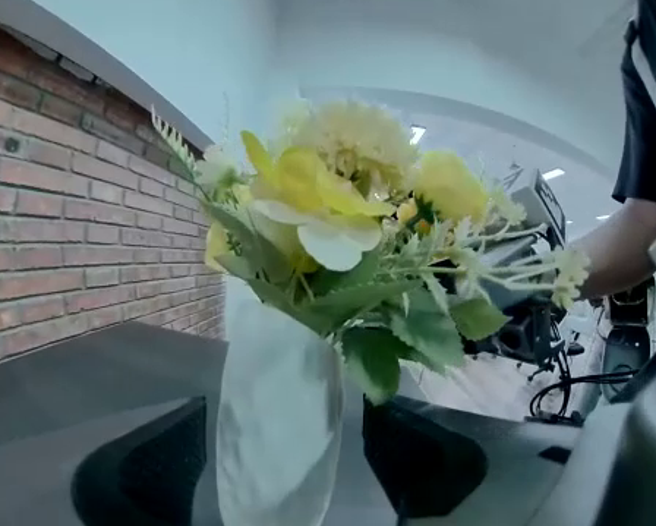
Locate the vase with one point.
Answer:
(278, 449)

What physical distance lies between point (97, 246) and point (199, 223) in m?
0.54

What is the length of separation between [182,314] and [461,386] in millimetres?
2231

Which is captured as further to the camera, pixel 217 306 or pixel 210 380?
pixel 217 306

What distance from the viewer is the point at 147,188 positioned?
22.93 inches

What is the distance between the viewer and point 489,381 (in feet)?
5.91

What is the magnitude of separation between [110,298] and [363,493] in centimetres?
74.2

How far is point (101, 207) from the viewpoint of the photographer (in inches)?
16.26

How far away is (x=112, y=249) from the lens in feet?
1.49

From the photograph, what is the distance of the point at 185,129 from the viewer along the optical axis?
24.98 inches

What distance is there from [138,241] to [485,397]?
245.5 cm

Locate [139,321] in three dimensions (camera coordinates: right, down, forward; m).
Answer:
(-0.625, 0.182, 0.559)

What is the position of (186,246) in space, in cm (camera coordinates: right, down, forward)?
(-59.8, -8.4, 83.1)

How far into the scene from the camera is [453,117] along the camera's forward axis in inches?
57.25

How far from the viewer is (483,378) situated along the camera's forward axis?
1857 millimetres

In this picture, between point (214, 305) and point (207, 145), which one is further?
point (214, 305)

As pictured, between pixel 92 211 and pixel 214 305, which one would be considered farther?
pixel 214 305

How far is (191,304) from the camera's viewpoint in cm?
86.6
